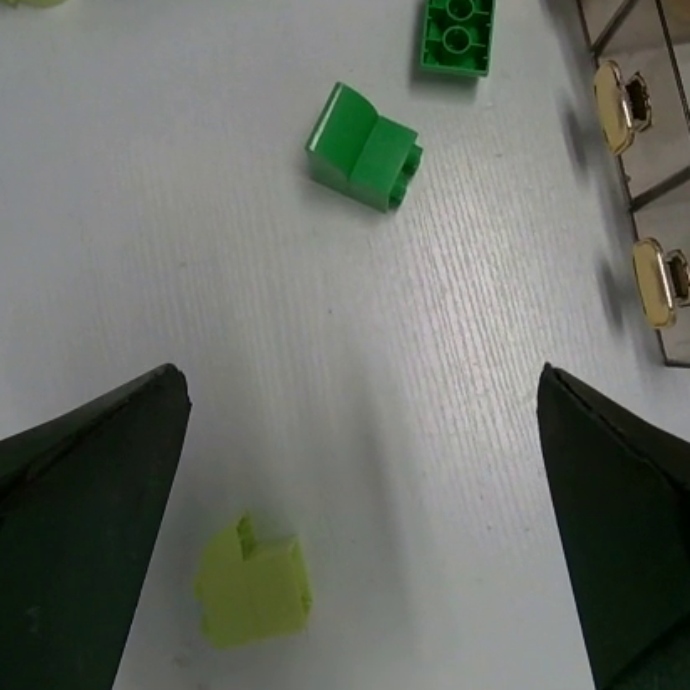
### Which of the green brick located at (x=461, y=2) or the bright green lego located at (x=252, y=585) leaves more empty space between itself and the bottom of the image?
the green brick

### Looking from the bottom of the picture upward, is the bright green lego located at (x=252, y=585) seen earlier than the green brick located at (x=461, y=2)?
yes

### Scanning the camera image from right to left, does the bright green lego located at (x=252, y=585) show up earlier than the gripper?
no

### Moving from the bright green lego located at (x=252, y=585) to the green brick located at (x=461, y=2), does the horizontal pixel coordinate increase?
yes

